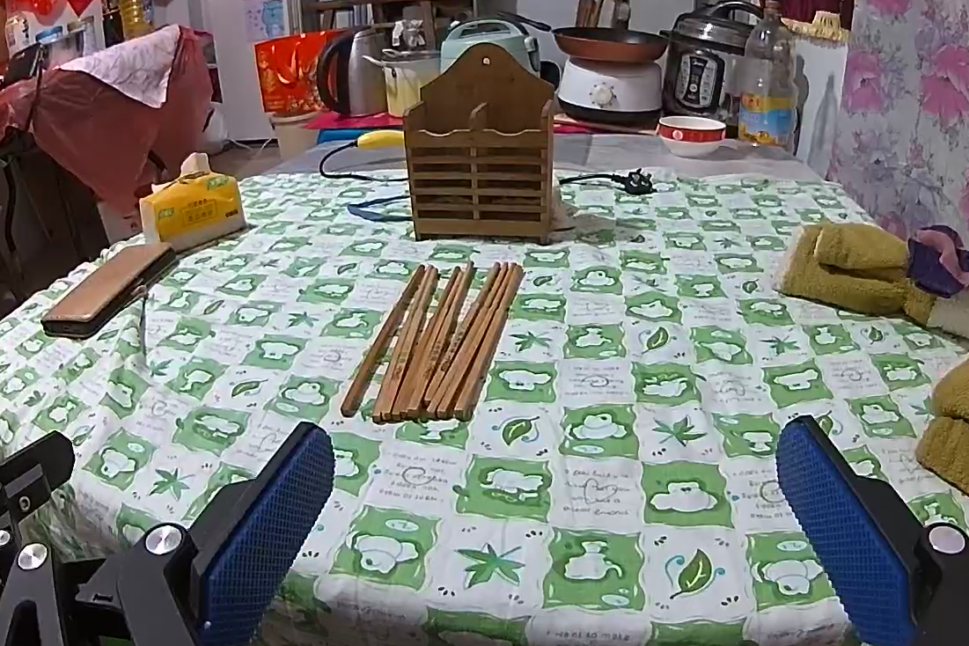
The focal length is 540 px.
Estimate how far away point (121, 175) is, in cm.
140.6
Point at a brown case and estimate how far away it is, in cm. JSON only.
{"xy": [138, 266], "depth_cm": 42.7}
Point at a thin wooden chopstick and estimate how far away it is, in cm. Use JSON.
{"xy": [397, 313], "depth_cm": 40.8}
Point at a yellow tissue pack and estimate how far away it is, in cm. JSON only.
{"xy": [196, 210], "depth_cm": 51.7}
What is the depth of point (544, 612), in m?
0.192
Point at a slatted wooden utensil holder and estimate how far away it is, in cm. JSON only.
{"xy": [480, 122], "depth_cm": 51.6}
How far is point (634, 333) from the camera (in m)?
0.388
